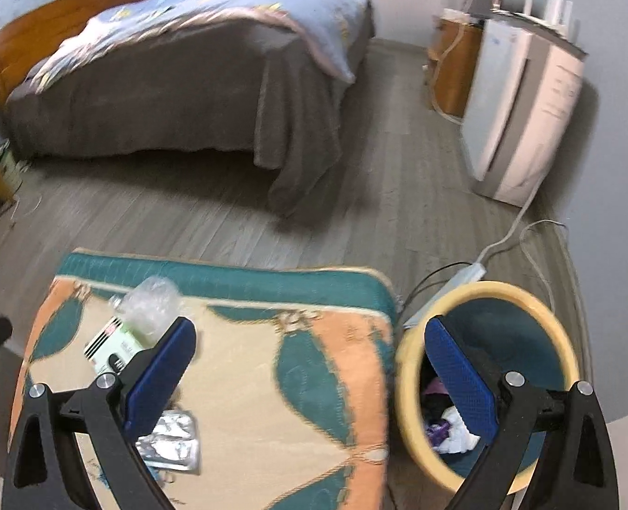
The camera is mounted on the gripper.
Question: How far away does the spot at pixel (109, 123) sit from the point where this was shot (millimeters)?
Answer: It's about 712 millimetres away.

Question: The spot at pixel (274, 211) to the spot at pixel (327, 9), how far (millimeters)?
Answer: Close to 587 millimetres.

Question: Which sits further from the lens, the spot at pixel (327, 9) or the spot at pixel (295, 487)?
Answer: The spot at pixel (327, 9).

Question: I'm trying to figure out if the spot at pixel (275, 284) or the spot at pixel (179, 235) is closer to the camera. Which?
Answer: The spot at pixel (275, 284).

